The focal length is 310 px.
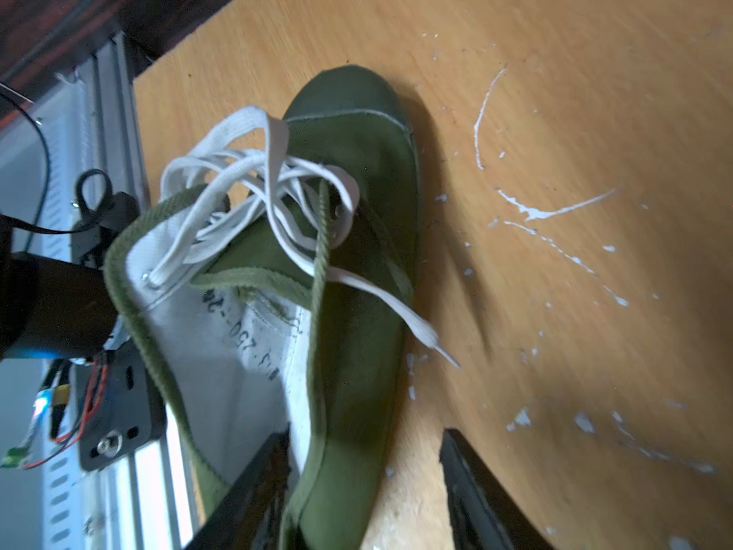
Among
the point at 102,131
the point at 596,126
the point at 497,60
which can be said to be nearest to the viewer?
the point at 596,126

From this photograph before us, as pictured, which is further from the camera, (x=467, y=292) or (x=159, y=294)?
(x=467, y=292)

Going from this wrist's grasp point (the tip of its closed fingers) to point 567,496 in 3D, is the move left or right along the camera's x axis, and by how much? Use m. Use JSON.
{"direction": "right", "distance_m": 0.092}

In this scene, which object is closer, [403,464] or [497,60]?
[403,464]

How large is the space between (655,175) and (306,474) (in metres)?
0.21

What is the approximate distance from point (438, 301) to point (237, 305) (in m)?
0.11

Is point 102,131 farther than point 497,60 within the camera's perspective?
Yes

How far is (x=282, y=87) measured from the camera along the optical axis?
0.25 meters

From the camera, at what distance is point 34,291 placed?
176 mm

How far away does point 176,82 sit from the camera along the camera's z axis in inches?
11.59

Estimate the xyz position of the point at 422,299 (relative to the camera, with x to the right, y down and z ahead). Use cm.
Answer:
(3.2, 1.3, 17.9)

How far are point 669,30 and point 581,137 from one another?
0.07m

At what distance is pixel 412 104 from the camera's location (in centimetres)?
20.9

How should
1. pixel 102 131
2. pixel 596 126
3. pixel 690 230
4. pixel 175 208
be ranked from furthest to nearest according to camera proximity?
pixel 102 131, pixel 596 126, pixel 690 230, pixel 175 208

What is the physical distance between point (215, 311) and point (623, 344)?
0.19 m

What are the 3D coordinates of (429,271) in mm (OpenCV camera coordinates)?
(36, -2, 181)

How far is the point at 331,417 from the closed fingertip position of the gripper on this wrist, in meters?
0.02

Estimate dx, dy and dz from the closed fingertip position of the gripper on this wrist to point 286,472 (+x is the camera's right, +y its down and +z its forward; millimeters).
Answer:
(-23, 10, 4)

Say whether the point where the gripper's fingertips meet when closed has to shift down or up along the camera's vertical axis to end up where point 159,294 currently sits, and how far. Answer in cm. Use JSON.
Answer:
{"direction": "up", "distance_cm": 4.2}

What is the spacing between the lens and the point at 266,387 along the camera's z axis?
15.6 centimetres

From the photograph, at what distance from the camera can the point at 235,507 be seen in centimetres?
7.1

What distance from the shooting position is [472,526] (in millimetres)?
70

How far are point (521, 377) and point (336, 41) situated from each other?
0.845 feet

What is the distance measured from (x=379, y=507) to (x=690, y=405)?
146 millimetres

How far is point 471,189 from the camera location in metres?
0.18

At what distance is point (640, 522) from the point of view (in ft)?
0.43

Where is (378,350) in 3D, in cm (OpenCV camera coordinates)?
(0.5, 2.9, 12.9)
